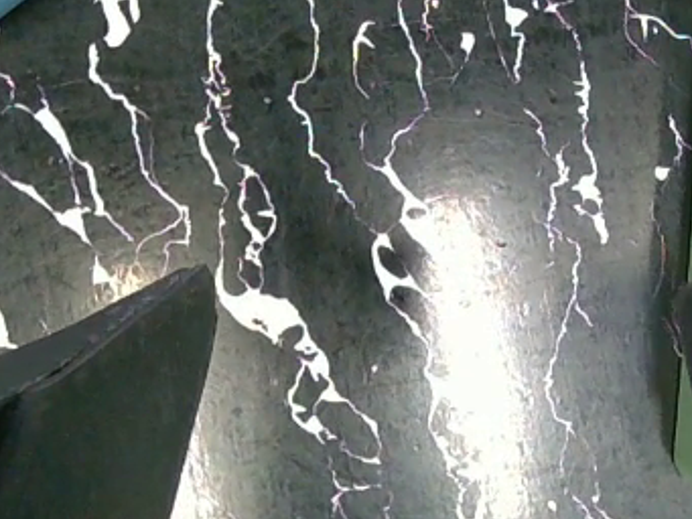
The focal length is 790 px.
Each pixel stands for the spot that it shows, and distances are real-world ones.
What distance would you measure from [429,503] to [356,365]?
5.8 cm

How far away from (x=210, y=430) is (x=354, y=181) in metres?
0.099

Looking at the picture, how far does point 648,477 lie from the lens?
0.980ft

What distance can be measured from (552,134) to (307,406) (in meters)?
0.133

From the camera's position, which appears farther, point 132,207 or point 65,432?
point 132,207

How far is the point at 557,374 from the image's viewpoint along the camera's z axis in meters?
0.294

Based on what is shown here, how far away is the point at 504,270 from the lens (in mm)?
290

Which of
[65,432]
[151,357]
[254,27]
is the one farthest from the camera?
[254,27]

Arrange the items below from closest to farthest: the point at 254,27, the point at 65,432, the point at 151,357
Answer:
the point at 65,432 → the point at 151,357 → the point at 254,27

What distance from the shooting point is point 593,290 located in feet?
0.960

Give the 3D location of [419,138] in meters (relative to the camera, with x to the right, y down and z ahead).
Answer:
(0.027, -0.044, 0.285)

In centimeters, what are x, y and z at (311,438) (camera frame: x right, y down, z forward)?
(-1.1, 6.3, 29.0)

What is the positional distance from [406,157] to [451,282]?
4.9 cm

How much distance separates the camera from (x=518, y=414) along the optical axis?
0.294 m

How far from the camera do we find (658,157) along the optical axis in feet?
0.955

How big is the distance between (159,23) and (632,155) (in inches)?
7.03

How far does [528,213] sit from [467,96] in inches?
1.94

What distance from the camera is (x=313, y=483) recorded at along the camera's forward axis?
0.291 metres

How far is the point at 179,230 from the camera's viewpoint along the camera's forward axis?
28.2 centimetres

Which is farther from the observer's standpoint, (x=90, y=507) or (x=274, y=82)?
(x=274, y=82)

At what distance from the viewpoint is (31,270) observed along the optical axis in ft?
0.920

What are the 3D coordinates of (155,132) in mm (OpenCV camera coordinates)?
(-64, -44, 280)

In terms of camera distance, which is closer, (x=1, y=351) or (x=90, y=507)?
(x=90, y=507)
